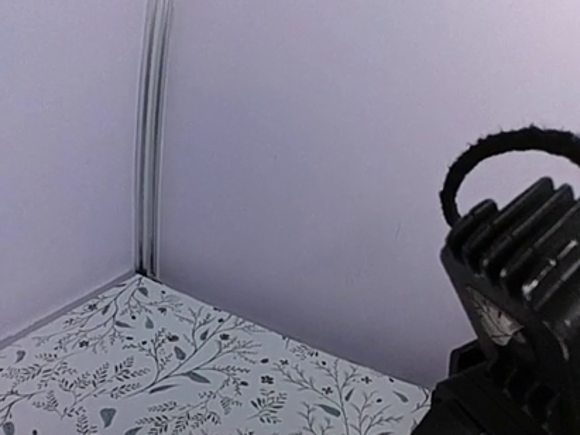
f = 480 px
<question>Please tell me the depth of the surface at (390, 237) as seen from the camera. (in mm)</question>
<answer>636 millimetres from the camera.</answer>
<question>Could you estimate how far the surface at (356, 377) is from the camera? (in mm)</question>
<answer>The depth is 620 millimetres.</answer>
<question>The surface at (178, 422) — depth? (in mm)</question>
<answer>I'd estimate 501 millimetres.</answer>
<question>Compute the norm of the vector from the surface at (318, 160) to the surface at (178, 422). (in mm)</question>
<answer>Straight line: 383 millimetres.</answer>
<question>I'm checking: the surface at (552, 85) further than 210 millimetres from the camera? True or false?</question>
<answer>true</answer>
